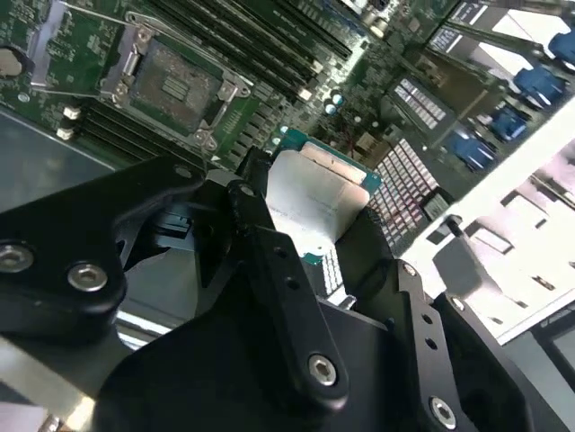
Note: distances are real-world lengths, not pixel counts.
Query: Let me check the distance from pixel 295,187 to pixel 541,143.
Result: 11.1 centimeters
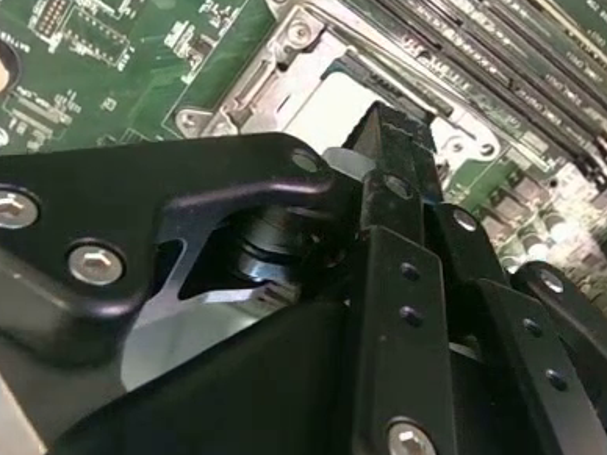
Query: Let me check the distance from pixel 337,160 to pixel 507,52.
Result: 10.6 centimeters
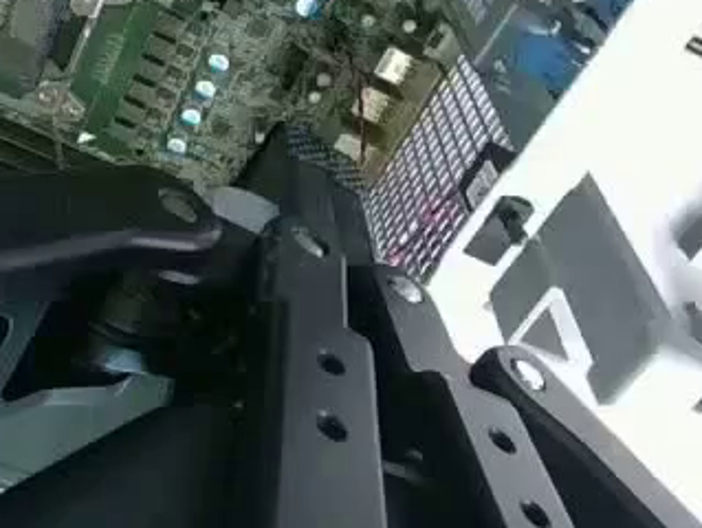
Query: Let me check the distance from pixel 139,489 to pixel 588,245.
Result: 28.4 centimeters
